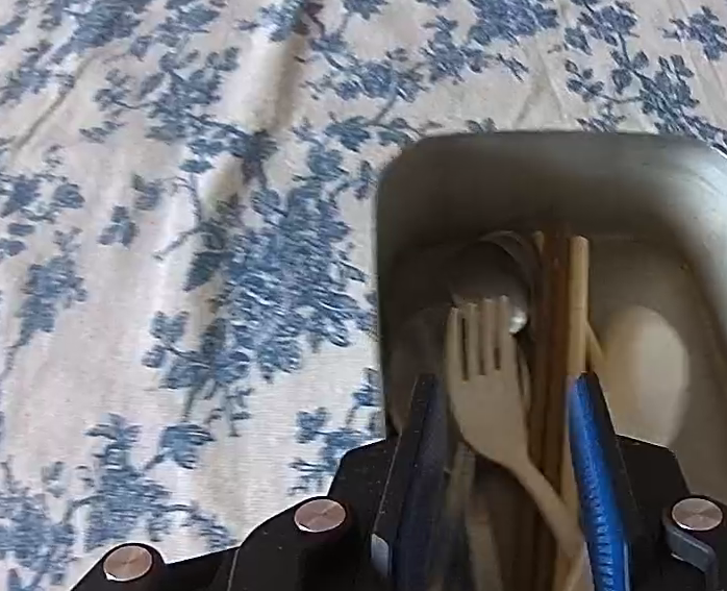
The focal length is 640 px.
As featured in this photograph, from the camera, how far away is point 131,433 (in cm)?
20.3

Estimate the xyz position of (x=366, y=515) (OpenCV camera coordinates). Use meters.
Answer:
(-0.001, 0.031, 0.088)

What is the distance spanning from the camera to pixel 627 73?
0.28 metres

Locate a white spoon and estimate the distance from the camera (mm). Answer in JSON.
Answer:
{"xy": [649, 370], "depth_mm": 201}

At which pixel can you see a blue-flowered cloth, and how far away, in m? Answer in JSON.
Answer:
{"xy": [95, 150], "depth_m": 0.268}

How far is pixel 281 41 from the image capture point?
11.83 inches

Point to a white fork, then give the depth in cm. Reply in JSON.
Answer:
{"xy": [493, 397], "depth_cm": 18.6}

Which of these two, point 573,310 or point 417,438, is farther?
point 573,310

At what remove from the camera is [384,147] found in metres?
0.26

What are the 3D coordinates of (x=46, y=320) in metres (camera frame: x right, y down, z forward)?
(-0.123, 0.012, 0.226)

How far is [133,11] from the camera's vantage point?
32.8 cm

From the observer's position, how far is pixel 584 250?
209 millimetres

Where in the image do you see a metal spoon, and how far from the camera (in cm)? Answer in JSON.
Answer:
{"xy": [500, 255], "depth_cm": 22.5}

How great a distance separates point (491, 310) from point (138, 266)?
134mm

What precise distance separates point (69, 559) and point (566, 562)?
0.15 meters

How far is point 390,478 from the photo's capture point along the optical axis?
0.307 ft

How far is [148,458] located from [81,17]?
267 millimetres

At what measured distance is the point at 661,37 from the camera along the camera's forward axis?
30.1 cm

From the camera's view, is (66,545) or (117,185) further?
(117,185)

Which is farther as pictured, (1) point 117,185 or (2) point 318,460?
(1) point 117,185

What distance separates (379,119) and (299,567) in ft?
0.74
